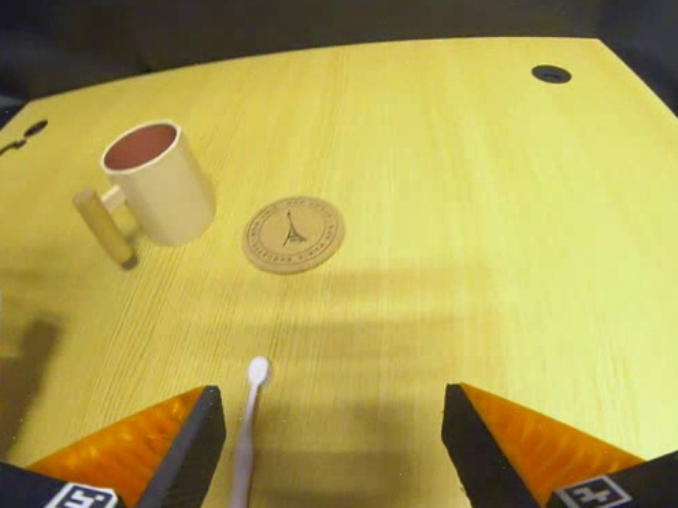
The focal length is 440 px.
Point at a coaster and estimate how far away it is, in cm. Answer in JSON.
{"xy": [293, 233], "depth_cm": 38.0}
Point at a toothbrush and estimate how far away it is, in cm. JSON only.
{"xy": [241, 466], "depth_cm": 22.8}
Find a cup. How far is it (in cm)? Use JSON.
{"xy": [160, 181], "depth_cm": 34.9}
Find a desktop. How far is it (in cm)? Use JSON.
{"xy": [530, 247], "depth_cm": 31.4}
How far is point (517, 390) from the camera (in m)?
0.233
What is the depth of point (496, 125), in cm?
43.7
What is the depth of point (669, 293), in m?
0.245
